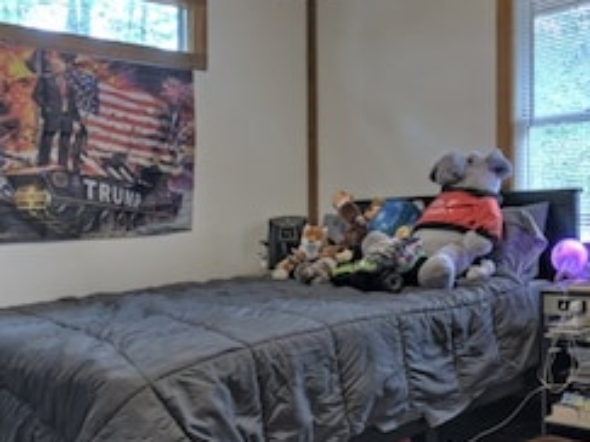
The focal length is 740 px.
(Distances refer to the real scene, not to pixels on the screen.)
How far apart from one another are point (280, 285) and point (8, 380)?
133 cm

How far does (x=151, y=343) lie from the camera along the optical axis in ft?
6.99

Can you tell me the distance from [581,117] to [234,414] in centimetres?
228

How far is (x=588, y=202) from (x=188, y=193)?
219cm

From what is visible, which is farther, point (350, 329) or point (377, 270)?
point (377, 270)

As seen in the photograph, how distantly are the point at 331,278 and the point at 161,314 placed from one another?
86 centimetres

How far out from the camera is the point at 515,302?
2.94 meters

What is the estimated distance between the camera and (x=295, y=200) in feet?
15.8

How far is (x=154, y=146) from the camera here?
4176 millimetres

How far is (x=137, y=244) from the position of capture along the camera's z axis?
13.6 ft

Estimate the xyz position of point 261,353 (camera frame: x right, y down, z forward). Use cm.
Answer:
(-8, 36, 208)

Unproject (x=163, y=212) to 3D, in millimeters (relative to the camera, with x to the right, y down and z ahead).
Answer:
(-660, -51, 4227)

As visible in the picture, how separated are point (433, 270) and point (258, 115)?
207 centimetres

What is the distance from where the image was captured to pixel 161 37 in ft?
14.0

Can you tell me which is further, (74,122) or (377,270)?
(74,122)

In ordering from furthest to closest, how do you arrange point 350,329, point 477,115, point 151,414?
point 477,115, point 350,329, point 151,414

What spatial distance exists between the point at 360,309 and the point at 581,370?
3.59 ft

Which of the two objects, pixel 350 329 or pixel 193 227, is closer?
pixel 350 329

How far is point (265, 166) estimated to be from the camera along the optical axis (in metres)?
4.67

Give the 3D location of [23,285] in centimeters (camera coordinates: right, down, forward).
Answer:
(-121, 29, 382)

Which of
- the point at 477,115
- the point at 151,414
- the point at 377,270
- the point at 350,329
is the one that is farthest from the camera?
the point at 477,115

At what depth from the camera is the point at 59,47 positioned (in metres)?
3.91

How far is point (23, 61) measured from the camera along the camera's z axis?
381cm
